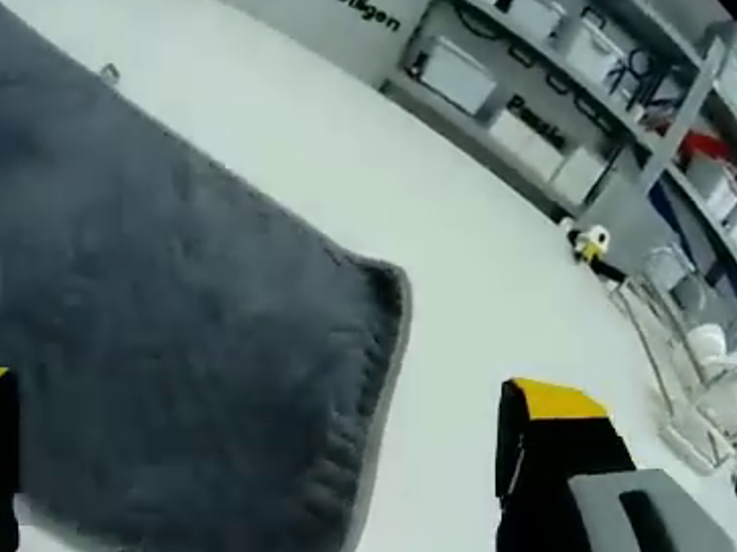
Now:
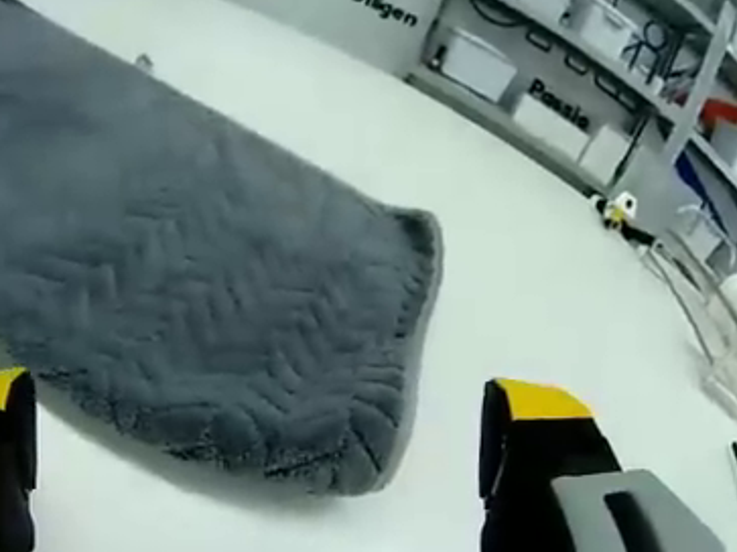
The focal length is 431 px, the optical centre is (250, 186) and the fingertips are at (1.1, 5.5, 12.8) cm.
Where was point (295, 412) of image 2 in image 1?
[243, 510]
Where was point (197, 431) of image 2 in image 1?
[141, 534]
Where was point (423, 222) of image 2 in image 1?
[392, 278]
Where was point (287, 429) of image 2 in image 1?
[232, 530]
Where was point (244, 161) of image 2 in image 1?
[206, 201]
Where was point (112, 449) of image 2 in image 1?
[64, 542]
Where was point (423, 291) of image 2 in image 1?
[386, 358]
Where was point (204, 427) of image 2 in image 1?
[147, 531]
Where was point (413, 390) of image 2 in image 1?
[369, 476]
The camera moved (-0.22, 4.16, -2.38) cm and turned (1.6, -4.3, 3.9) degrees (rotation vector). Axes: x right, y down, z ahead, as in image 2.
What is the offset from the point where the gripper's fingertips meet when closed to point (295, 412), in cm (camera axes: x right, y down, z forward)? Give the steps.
Same point in image 1: (243, 510)
Lens distortion: too large to triangulate
Depth ≈ 15.1 cm
Right of the camera ≈ 1.8 cm
Down from the camera ≈ 8.8 cm
Offset = (right, down, depth) - fingertips = (1.8, 8.8, 15.1) - (1.1, 5.5, 12.8) = (0.7, 3.3, 2.3) cm
Is that point where the fingertips would close? no
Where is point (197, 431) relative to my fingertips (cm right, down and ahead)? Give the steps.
Same point in image 1: (141, 534)
Lens distortion: too large to triangulate
Depth ≈ 13.6 cm
Right of the camera ≈ -1.9 cm
Down from the camera ≈ 8.8 cm
Offset = (right, down, depth) - fingertips = (-1.9, 8.8, 13.6) - (1.1, 5.5, 12.8) = (-3.0, 3.3, 0.8) cm
Is that point where the fingertips would close? no
